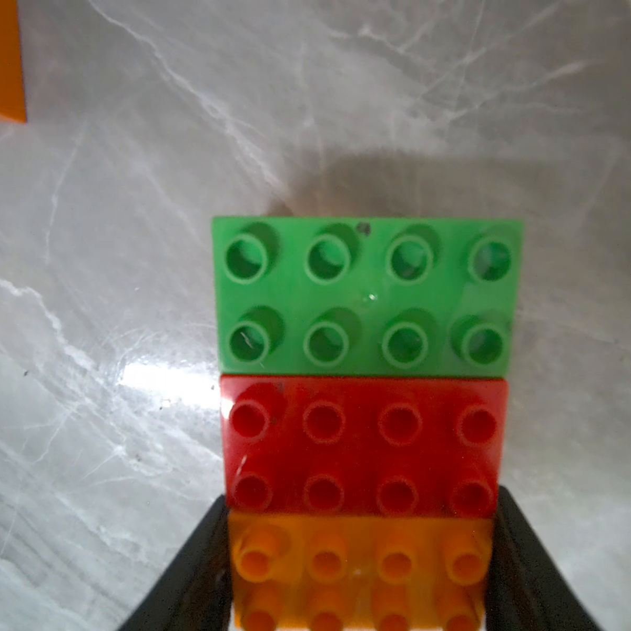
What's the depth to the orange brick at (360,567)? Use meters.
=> Around 0.081 meters
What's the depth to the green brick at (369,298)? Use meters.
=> Around 0.072 meters
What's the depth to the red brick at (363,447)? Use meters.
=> Around 0.077 meters
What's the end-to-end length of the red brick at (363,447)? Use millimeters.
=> Around 61 millimeters
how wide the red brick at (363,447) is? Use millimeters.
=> Around 30 millimeters
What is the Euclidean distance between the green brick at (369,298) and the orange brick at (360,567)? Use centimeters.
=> Around 5.8 centimeters
